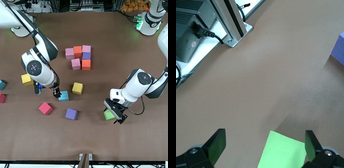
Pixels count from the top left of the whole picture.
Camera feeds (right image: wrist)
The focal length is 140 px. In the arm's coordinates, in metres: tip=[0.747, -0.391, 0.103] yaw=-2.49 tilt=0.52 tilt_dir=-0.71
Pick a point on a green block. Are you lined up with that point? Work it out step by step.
Green block: pixel (283, 152)
Spot straight below the gripper: (270, 138)
Offset right in the image: about 0.018 m
Offset up in the image: about -0.020 m
Image right, in the arm's axes = (cos(yaw), sin(yaw)) = (cos(-2.49), sin(-2.49)) = (-0.795, -0.606)
Image up, in the arm's axes = (-sin(yaw), cos(yaw)) = (0.606, -0.795)
Move = offset right * image right + offset up * image up = 0.018 * (-0.795, -0.606) + (-0.020) * (0.606, -0.795) = (-0.026, 0.005) m
Target = tip + move = (0.747, -0.391) + (-0.026, 0.005) = (0.721, -0.386) m
Distance to move = sqrt((-0.026)^2 + 0.005^2) = 0.026 m
Lined up (within 0.02 m)? 0.026 >= 0.02, so no
